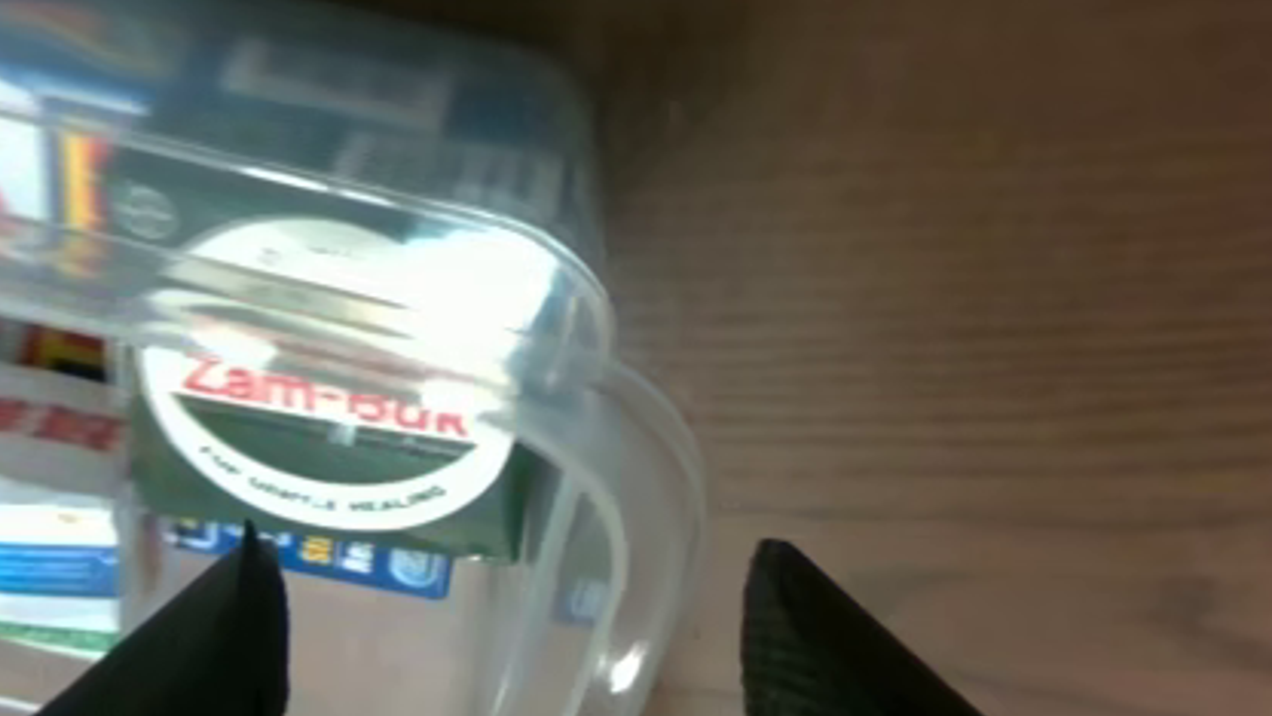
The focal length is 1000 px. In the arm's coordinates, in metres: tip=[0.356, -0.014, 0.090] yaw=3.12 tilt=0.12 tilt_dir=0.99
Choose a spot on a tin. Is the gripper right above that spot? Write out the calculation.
Tin: at (310, 429)
Spot straight below the gripper: (551, 169)
Gap right in the image ≈ -0.034 m
Gap up in the image ≈ -0.020 m
Image right, in the arm's axes = (cos(yaw), sin(yaw)) = (cos(3.12), sin(3.12)) = (-1.000, 0.022)
Image up, in the arm's axes = (-sin(yaw), cos(yaw)) = (-0.022, -1.000)
Move = gap right × image right + gap up × image up = -0.034 × (-1.000, 0.022) + (-0.020) × (-0.022, -1.000) = (0.034, 0.019) m
New position = tip + move = (0.356, -0.014) + (0.034, 0.019) = (0.390, 0.005) m
Length of the move = √(0.034² + 0.019²) = 0.039 m
Lined up (within 0.02 m)? 0.039 ≥ 0.02, so no
